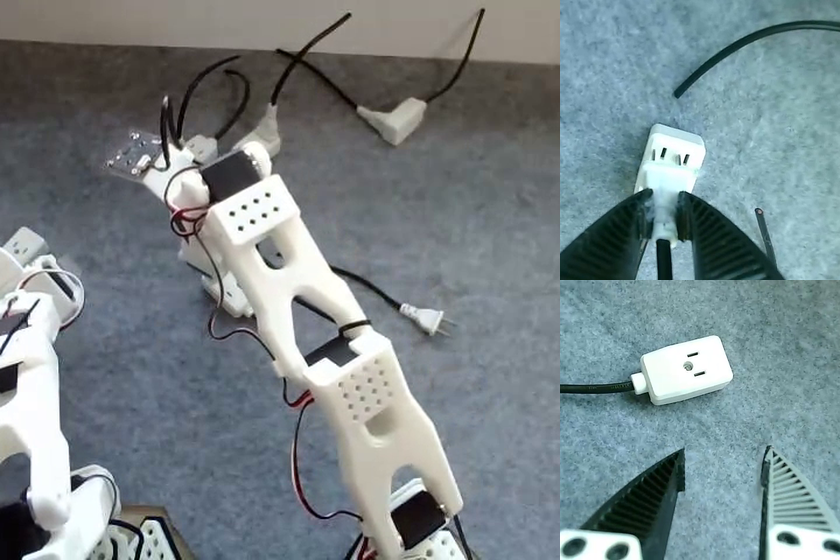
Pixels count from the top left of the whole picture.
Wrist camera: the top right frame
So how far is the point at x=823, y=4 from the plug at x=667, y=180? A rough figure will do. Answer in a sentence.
It's about 12 cm.
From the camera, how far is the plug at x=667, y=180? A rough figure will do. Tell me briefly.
About 13 cm.
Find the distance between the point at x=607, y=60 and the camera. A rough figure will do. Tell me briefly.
Around 16 cm.
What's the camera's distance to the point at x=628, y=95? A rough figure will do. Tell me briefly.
16 cm.
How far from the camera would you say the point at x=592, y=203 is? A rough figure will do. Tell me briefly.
Roughly 18 cm from the viewpoint.
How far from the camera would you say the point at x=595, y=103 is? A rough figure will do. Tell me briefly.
Approximately 16 cm.
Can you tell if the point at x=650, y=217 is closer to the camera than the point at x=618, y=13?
yes
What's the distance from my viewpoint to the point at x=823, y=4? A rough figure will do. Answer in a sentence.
I'd estimate 16 cm.
